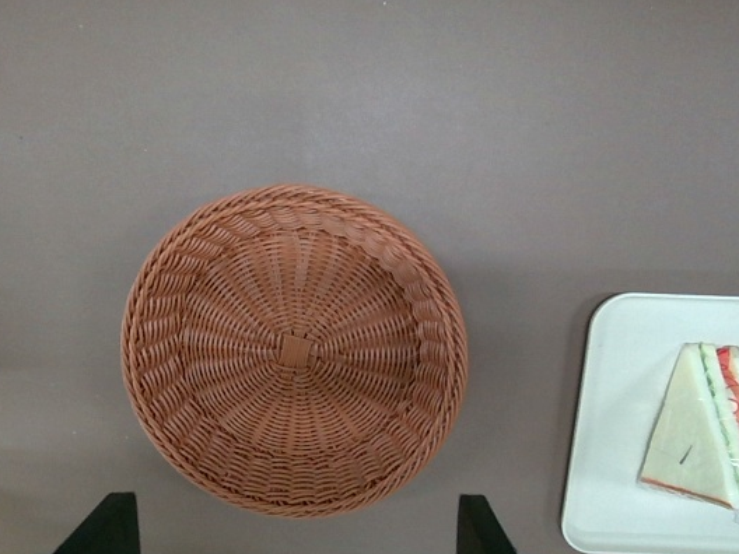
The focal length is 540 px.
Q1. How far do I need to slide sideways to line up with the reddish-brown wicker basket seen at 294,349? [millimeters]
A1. About 30 millimeters left, I think.

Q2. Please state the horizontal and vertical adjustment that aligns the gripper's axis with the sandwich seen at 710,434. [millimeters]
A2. Shift 316 millimeters right and 80 millimeters down.

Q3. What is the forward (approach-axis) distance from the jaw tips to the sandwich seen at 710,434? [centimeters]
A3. Approximately 26.9 centimeters.

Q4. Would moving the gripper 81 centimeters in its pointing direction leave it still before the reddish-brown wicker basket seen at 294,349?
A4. No

